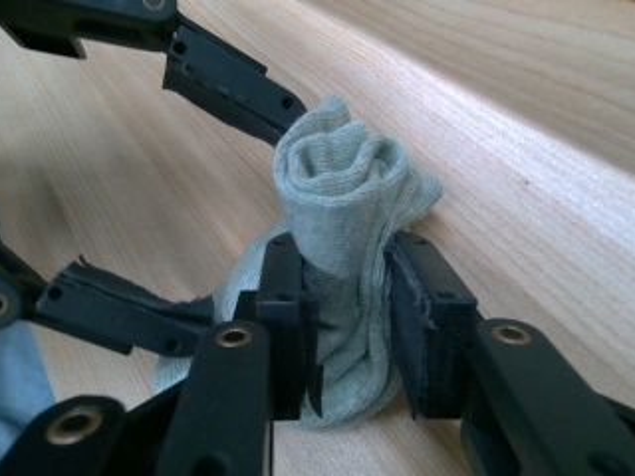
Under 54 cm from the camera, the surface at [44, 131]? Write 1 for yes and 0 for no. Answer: 1
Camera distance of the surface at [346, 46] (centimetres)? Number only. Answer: 15.5
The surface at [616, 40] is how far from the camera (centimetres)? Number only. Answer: 11.7
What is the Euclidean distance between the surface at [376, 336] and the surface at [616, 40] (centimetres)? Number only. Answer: 10.5
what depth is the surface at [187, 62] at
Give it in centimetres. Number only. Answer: 9.7
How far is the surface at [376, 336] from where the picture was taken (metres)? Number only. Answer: 0.088
